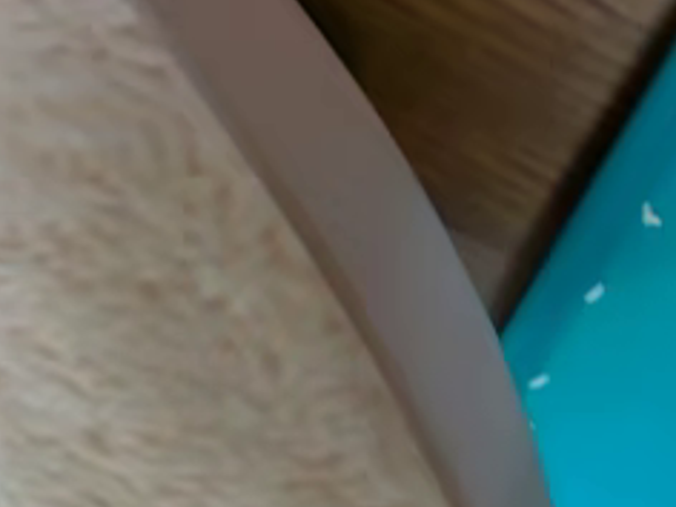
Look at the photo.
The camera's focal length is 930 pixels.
**What's the camera depth reading for the spot at pixel (431, 61), in m?**
0.229

**What's the camera depth reading for the spot at pixel (591, 373), in m?**
0.246

**What's the camera depth reading for the spot at pixel (551, 196), in m?**
0.232

**What's the camera depth reading for the spot at pixel (585, 153), in m?**
0.226

**What's the camera depth reading for the spot at pixel (637, 250), in m?**
0.230

**What's the camera depth reading for the spot at pixel (628, 138), in m?**
0.219

**distance the spot at pixel (585, 153) and the spot at pixel (431, 61)
Use m.**
0.043

